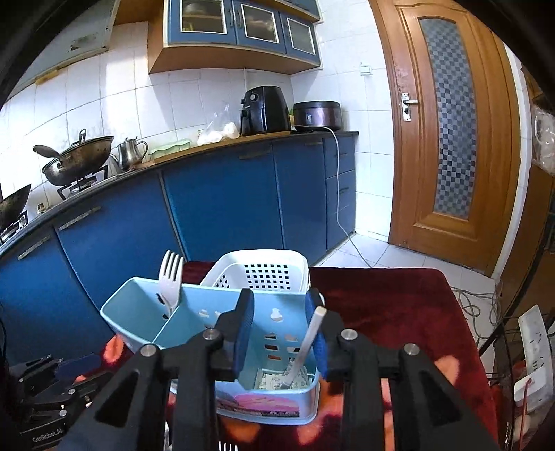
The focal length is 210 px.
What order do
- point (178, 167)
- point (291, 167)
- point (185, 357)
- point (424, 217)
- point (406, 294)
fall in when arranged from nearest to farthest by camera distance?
point (185, 357) < point (406, 294) < point (178, 167) < point (291, 167) < point (424, 217)

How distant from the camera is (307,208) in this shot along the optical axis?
43.53 inches

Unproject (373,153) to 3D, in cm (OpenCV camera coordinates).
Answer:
(64.4, -58.6, 124.4)

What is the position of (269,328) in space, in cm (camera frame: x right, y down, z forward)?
(-0.7, 7.2, 16.7)

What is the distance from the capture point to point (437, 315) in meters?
0.239

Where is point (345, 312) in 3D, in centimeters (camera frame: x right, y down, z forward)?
(10.0, 10.5, 29.1)

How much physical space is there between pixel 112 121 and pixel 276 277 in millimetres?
1101

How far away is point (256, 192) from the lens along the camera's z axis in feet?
2.759

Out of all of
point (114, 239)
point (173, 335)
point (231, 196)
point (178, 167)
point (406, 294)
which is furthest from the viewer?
point (231, 196)

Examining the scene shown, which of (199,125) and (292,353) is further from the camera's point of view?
(199,125)

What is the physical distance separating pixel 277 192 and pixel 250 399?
0.862 m

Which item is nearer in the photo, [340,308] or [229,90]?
[340,308]

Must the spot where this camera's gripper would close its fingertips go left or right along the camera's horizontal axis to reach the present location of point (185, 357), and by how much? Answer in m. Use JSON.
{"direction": "left", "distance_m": 0.034}

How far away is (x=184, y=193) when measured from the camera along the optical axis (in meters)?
0.628

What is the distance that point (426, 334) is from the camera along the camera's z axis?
0.219 meters

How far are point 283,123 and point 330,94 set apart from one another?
1.915 ft

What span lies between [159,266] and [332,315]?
68.1cm

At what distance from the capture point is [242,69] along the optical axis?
106.4cm

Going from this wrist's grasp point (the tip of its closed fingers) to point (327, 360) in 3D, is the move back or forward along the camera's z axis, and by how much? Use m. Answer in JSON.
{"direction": "back", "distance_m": 0.061}

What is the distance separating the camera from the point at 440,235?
3.526ft

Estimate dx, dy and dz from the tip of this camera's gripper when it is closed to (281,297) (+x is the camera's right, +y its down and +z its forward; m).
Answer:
(0.001, 0.004, 0.020)

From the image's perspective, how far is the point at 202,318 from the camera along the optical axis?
0.182 meters

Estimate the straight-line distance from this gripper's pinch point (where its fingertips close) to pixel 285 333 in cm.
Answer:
5.6

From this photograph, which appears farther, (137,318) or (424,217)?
(424,217)

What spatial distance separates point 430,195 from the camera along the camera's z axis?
104.3cm

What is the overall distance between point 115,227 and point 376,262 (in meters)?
1.365

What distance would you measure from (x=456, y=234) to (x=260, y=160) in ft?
4.071
